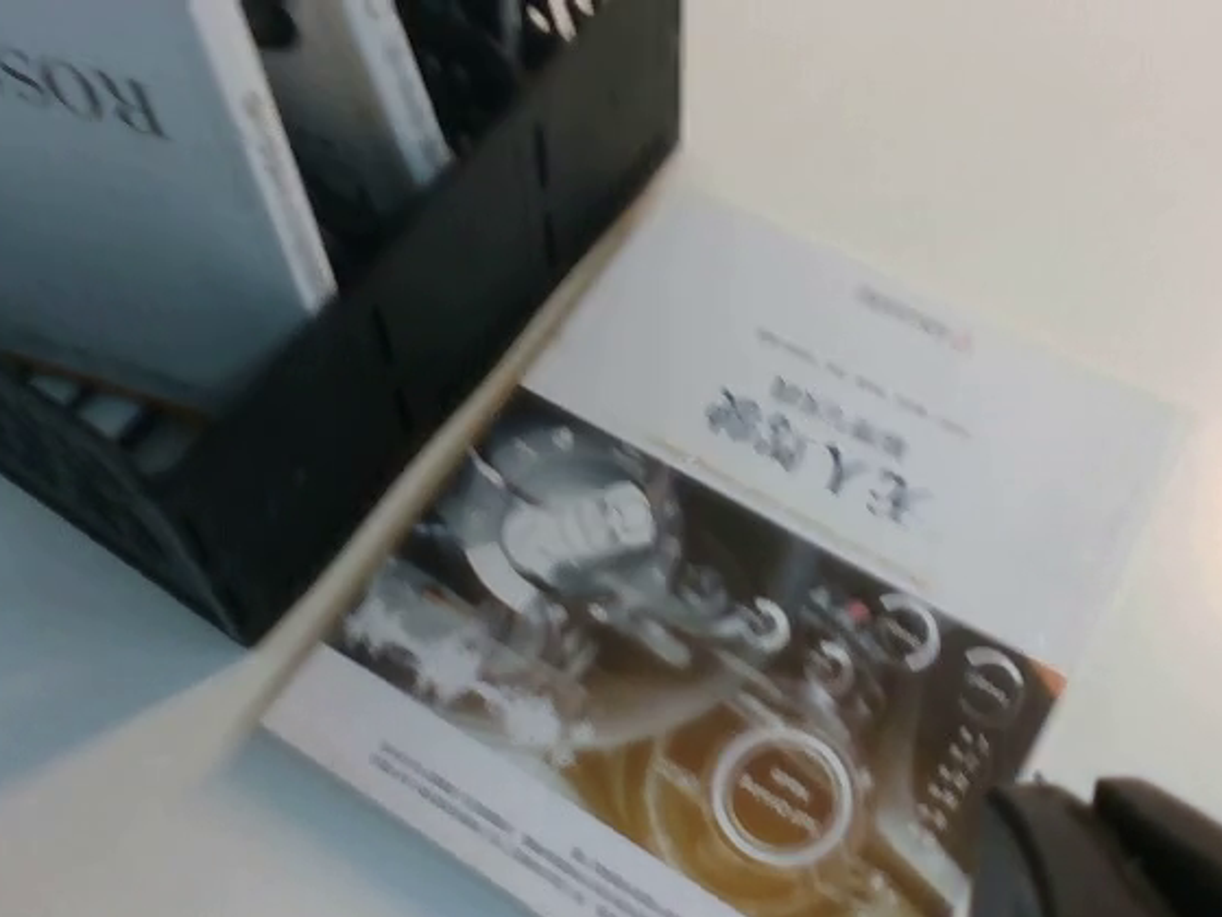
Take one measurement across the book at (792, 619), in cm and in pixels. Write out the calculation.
True size ≈ 18.6 cm
Edge pixels: (497, 414), (1015, 774)
Size in pixels = √((1015 - 497)² + (774 - 414)²) = 631 px
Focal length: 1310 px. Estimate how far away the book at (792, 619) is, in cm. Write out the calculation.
Distance from the camera = focal length · true size / size in pixels = 1310 · 18.6 / 631 = 38.6 cm
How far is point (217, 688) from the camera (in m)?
0.39
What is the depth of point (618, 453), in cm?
40.9
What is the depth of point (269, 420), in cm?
34.8
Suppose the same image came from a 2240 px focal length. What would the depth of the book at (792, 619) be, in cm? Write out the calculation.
Distance from the camera = focal length · true size / size in pixels = 2240 · 18.6 / 631 = 66.0 cm
